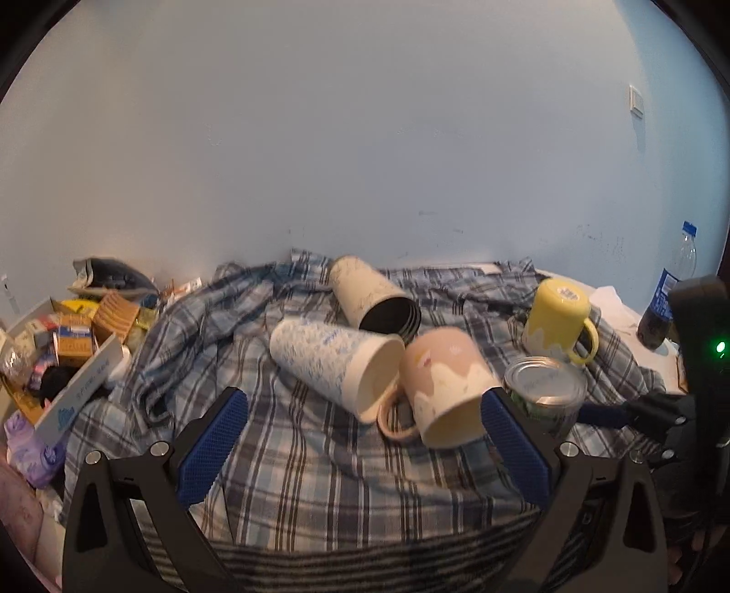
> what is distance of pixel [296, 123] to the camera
Around 37.8 centimetres
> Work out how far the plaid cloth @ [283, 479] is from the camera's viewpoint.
Around 21.1 centimetres
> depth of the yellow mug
Around 28.4 centimetres
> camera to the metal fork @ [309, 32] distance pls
I can't spot any metal fork.
